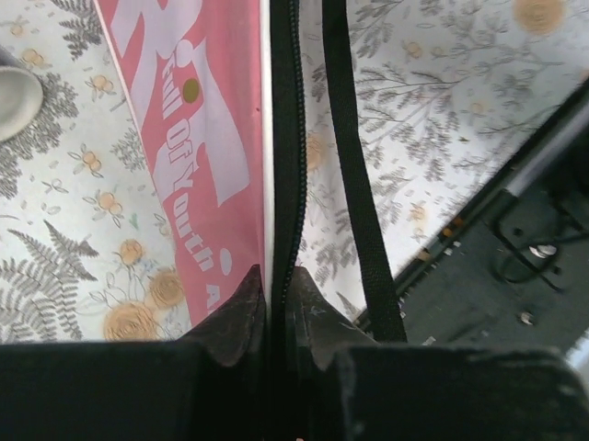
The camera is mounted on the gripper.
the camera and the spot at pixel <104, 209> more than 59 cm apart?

No.

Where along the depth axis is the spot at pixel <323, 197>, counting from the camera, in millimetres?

The camera is 303 mm from the spot at pixel <323, 197>.

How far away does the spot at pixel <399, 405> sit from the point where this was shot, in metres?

The camera is 0.03 m from the spot at pixel <399, 405>.

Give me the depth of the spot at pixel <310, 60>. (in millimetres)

About 312 mm from the camera.

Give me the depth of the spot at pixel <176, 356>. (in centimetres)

The spot at pixel <176, 356> sits about 3 cm away.

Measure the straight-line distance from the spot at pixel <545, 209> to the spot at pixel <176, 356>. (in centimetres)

Roughly 33 cm.

